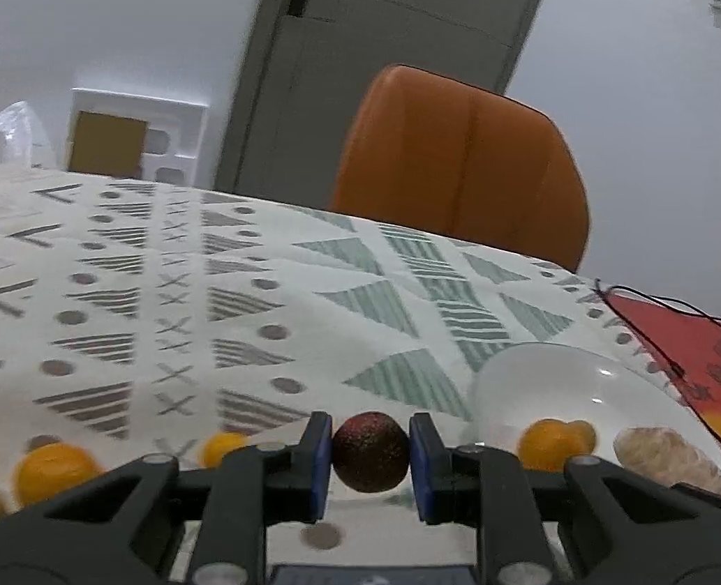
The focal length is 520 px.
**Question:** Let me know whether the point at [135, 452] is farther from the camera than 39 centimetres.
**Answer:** nope

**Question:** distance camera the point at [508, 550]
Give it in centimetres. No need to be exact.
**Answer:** 6 centimetres

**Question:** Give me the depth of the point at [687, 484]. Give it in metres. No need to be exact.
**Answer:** 0.16 metres

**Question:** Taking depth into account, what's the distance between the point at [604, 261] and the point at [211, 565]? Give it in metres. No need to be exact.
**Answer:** 1.29 metres

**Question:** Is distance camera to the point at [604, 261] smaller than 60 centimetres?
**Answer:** nope

